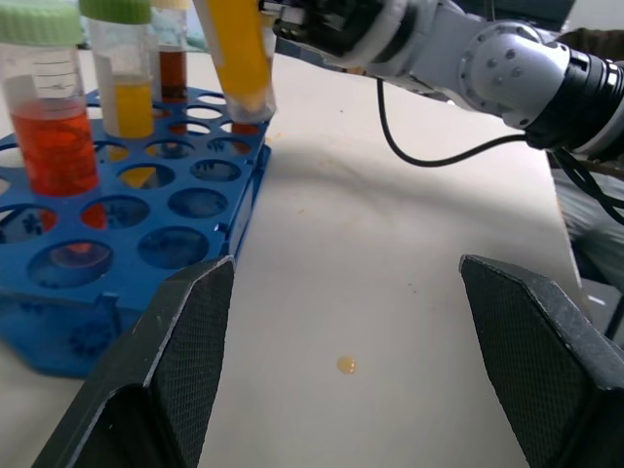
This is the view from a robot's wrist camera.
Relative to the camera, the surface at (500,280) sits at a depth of 8.3 cm.
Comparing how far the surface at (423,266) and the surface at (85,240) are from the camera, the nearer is the surface at (85,240).
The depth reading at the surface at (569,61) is 24.2 cm.
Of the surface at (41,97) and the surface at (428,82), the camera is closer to the surface at (41,97).
